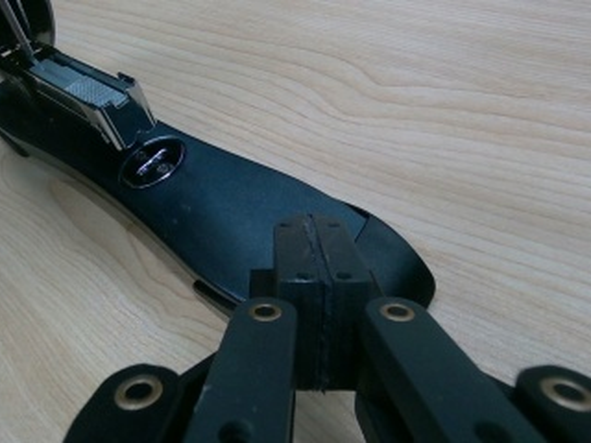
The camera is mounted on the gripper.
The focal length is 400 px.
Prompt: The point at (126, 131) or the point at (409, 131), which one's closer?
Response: the point at (126, 131)

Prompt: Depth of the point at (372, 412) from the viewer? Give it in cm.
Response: 6.7 centimeters

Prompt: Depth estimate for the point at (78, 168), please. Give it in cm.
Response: 15.7 centimeters

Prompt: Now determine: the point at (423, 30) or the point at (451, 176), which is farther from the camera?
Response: the point at (423, 30)

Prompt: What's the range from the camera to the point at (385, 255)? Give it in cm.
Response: 10.5 centimeters

